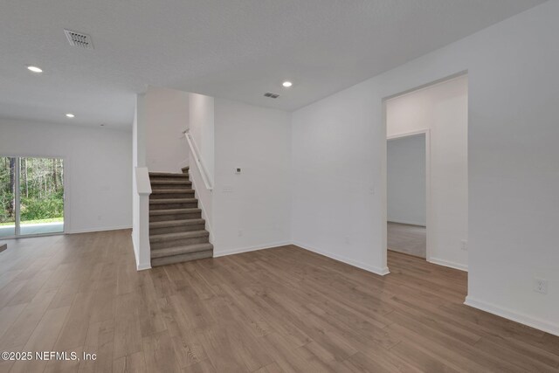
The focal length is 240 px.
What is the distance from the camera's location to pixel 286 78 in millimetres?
3504

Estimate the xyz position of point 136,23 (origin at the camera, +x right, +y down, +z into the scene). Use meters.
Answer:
(-1.31, -1.50, 2.24)

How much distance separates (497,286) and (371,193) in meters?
1.66

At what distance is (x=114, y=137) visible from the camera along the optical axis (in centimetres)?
682

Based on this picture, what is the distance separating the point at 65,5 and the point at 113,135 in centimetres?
558

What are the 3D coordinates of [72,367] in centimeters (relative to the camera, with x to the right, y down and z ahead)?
(-145, 126, 170)

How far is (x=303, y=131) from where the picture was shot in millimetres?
4898

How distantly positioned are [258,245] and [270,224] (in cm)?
47

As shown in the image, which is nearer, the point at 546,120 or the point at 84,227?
the point at 546,120

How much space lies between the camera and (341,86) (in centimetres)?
387

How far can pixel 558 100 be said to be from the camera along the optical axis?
2.04m

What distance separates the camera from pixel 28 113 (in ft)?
17.2

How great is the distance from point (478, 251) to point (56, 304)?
445 cm

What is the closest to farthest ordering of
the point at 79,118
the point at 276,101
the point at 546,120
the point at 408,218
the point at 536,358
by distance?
the point at 536,358, the point at 546,120, the point at 276,101, the point at 79,118, the point at 408,218

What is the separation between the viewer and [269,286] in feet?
10.1

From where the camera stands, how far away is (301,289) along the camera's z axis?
2.96 m

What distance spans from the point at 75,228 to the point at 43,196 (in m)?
1.03

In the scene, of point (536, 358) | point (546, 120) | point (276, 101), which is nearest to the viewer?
point (536, 358)

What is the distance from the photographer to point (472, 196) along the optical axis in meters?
2.54

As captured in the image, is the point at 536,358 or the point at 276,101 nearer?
the point at 536,358

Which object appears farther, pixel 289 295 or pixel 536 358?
pixel 289 295

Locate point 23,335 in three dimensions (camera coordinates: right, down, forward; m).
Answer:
(-2.17, 1.26, 2.07)

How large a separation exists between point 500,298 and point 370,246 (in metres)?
1.47
